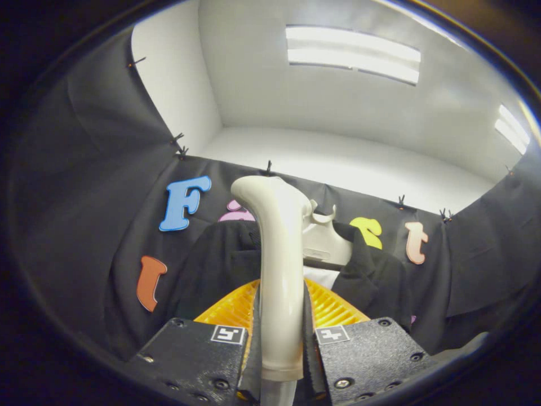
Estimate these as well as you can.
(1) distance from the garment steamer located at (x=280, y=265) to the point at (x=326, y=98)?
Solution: 202.1 centimeters
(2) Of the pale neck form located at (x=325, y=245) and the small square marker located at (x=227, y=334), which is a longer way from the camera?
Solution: The pale neck form
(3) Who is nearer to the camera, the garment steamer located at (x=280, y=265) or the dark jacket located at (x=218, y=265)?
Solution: The garment steamer
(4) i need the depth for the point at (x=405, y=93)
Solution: 109.6 centimeters
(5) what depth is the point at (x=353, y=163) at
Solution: 163.6 centimeters
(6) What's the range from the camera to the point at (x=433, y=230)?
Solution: 77.7 centimeters
